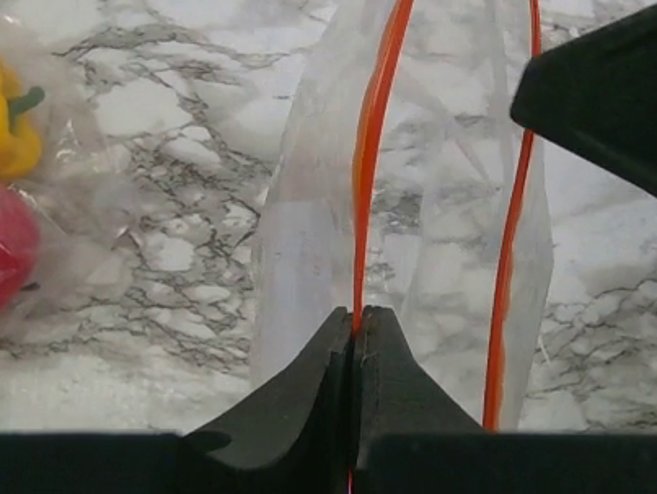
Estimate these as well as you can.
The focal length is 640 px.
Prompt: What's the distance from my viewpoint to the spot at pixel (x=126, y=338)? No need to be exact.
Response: 38 cm

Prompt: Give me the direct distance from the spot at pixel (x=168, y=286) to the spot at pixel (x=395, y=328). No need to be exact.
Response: 28 cm

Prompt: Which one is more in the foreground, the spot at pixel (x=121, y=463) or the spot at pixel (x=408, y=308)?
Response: the spot at pixel (x=121, y=463)

